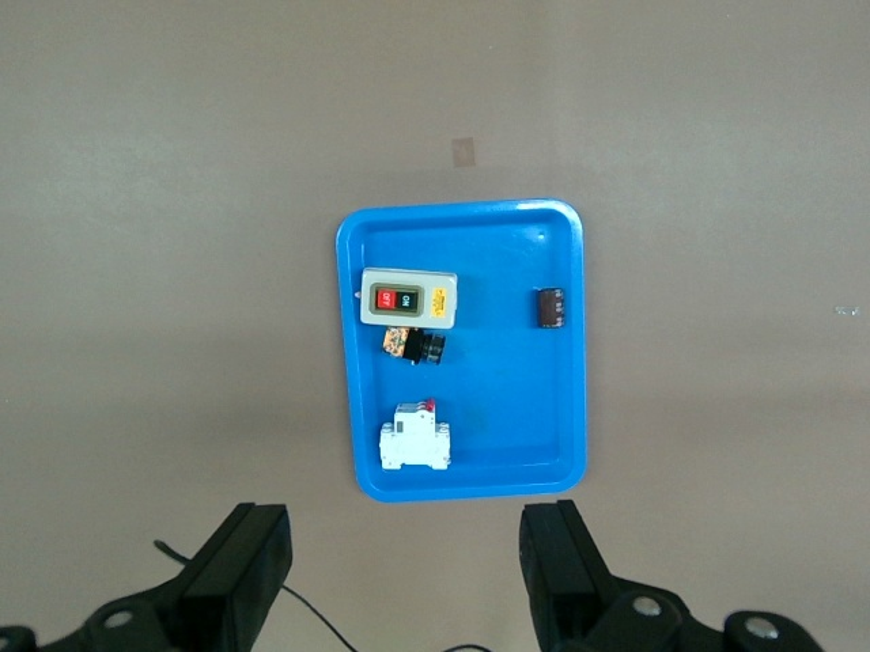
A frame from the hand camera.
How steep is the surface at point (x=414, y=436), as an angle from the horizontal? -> 2°.
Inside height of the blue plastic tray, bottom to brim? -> 30 mm.
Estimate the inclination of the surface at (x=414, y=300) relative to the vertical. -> 87°.
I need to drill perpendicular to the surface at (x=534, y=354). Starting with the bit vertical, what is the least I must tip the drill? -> 1°.
